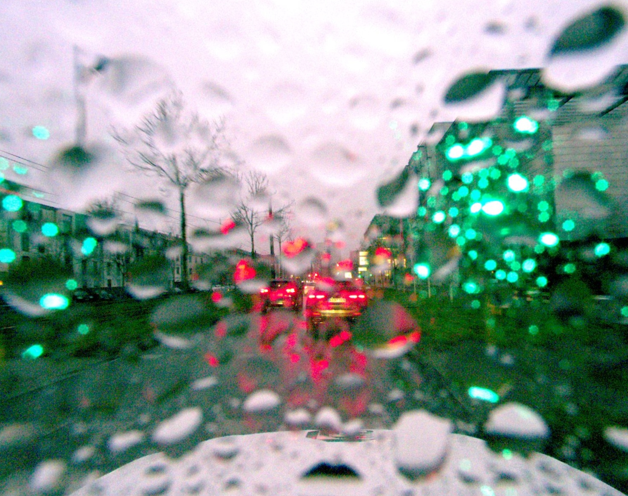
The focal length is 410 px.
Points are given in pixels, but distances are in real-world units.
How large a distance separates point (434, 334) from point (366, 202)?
39.2 m

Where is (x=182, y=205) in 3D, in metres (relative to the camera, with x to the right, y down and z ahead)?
(-5.08, -1.59, 16.38)

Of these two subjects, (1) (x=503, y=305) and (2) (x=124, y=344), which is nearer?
(2) (x=124, y=344)

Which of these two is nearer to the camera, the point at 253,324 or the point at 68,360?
the point at 68,360

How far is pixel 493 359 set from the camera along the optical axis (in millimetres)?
6982

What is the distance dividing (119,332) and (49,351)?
2.98 metres

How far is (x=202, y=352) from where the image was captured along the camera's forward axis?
8.90 m

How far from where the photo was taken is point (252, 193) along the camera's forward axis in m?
28.6

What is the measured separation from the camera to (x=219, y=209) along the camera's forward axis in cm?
2828

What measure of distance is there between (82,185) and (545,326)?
11.5 metres

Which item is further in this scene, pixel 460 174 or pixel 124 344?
pixel 124 344

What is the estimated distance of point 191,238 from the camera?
16259mm

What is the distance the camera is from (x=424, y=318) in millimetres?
14184

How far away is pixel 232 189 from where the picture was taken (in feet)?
95.9

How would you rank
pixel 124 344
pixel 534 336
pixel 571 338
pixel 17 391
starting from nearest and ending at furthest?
pixel 17 391 → pixel 571 338 → pixel 534 336 → pixel 124 344

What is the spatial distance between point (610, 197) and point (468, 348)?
111ft

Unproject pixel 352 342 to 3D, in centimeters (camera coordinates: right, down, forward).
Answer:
(109, 262, 1137)

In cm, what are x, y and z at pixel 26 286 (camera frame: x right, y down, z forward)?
(-3475, 468, 5152)

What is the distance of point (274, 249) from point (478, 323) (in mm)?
25056

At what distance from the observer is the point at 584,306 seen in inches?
382

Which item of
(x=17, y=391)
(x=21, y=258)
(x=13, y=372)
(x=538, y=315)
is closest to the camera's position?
(x=17, y=391)

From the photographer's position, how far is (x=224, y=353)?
868 centimetres

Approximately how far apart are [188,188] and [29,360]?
36.8ft
